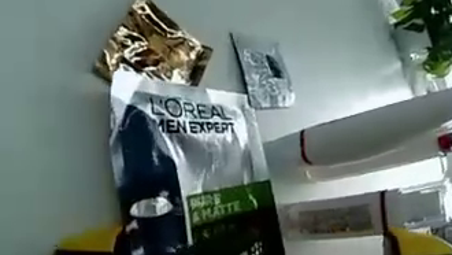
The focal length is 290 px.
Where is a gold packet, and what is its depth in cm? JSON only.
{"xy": [149, 45], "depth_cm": 16.0}
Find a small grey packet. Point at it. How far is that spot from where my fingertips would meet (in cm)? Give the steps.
Where the fingertips would meet: at (254, 215), depth ≈ 12.4 cm
Small grey packet: at (265, 73), depth ≈ 24.1 cm
Forward = object depth − fingertip depth = 24.1 − 12.4 = 11.7 cm
Right of the fingertips ≈ 0.7 cm
Down from the fingertips ≈ -7.6 cm
Total distance = √(forward² + right² + down²) = √(11.7² + 0.7² + (-7.6)²) = 14.0 cm
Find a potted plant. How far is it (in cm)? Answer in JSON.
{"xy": [441, 22], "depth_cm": 80.0}
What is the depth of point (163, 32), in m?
0.171
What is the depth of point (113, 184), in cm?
12.3
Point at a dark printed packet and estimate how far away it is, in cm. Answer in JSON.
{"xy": [195, 192], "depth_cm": 15.3}
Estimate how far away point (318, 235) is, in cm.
18.0
